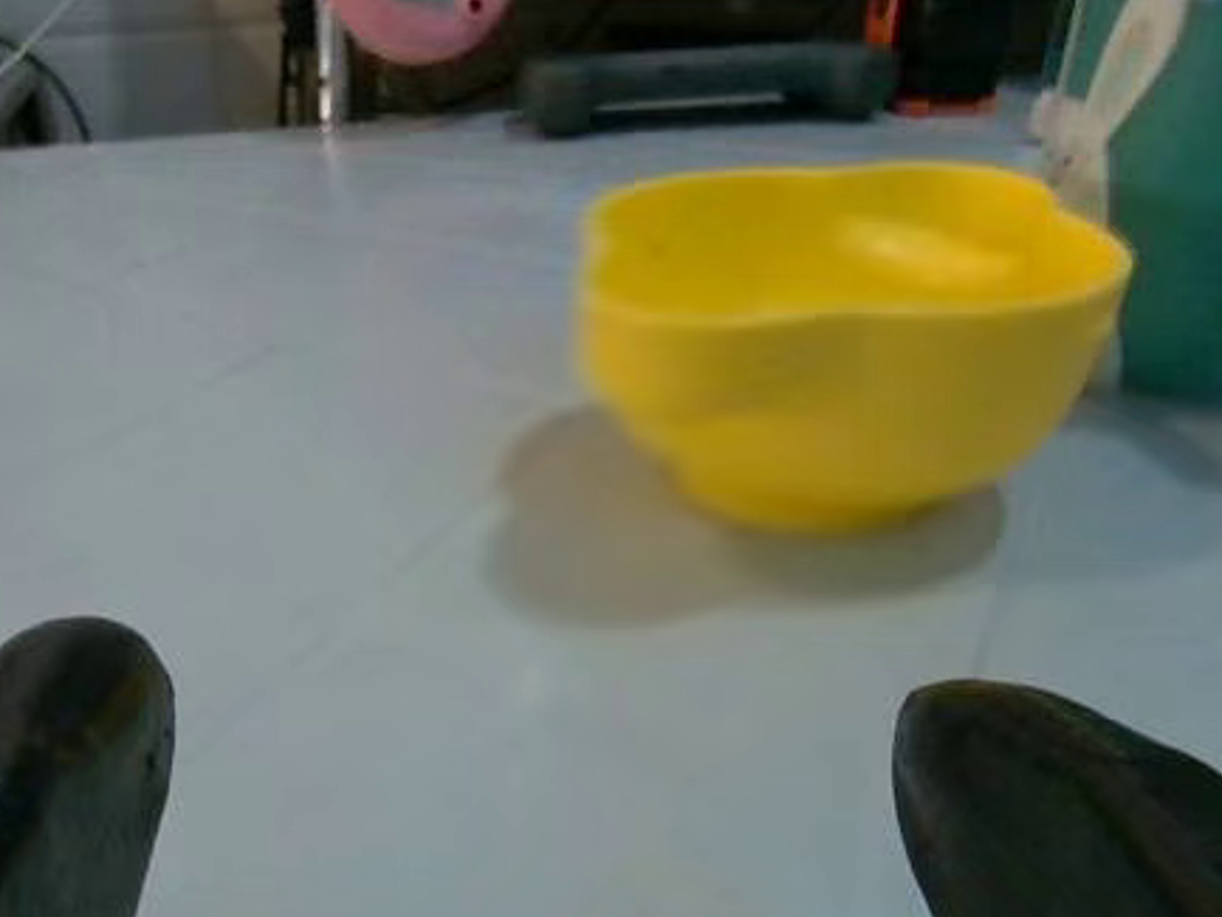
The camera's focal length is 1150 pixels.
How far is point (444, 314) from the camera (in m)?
0.358
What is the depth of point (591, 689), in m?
0.195
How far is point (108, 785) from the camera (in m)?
0.082
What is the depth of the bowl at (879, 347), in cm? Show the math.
True size ~ 9.6 cm
Opposite edges: (579, 347), (1107, 347)
Size in the image = 1107 - 579 = 528 px
Distance from the camera = focal length * true size / size in the image = 1150 * 9.6 / 528 = 20.9 cm
